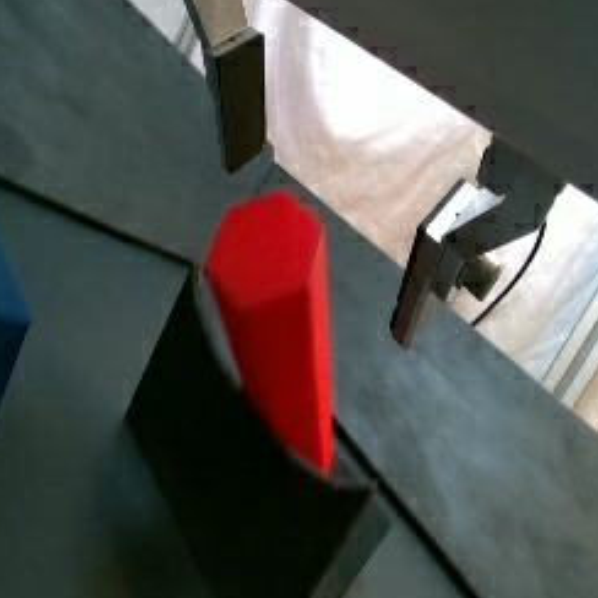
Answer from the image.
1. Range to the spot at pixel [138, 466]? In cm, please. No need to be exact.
Close to 19 centimeters.
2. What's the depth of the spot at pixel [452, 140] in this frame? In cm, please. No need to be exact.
Roughly 57 centimeters.
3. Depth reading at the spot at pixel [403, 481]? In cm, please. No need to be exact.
The spot at pixel [403, 481] sits about 35 centimeters away.
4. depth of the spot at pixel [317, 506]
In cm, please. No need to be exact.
Around 14 centimeters.
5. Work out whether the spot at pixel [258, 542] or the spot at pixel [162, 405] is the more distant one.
The spot at pixel [162, 405] is farther.
